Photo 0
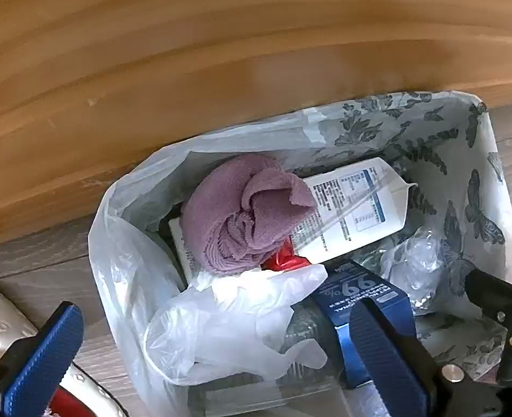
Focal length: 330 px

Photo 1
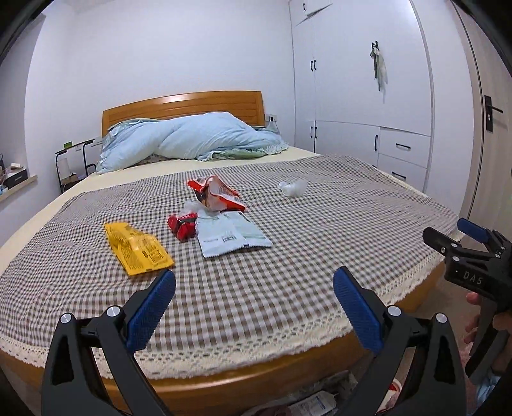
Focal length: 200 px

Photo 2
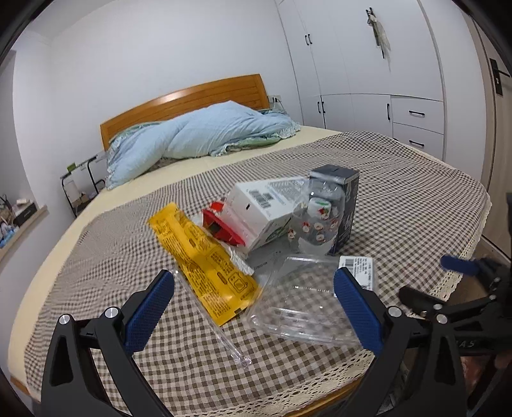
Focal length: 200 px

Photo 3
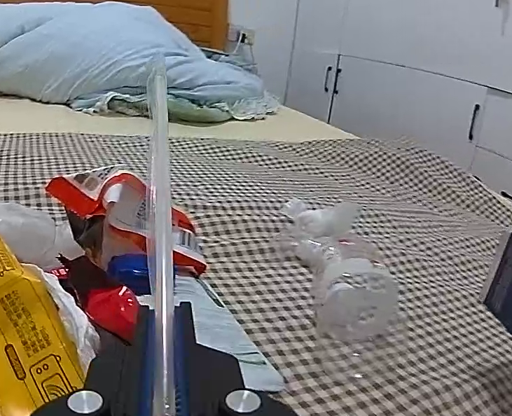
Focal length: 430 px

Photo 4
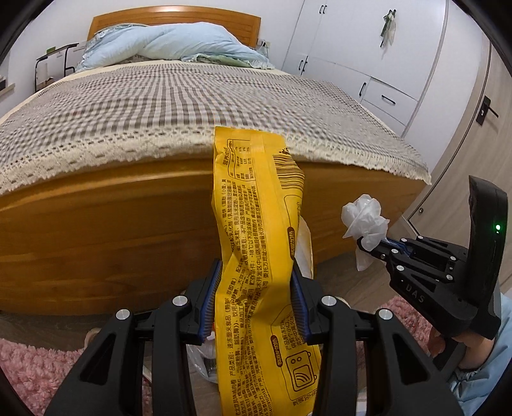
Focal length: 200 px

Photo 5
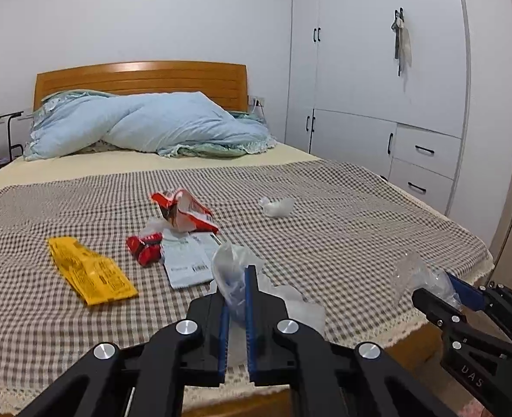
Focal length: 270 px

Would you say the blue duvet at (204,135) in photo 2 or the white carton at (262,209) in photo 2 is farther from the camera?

blue duvet

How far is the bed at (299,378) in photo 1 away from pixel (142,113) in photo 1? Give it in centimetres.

220

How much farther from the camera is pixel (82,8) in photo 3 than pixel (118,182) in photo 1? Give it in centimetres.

33

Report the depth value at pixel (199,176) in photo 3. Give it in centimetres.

68

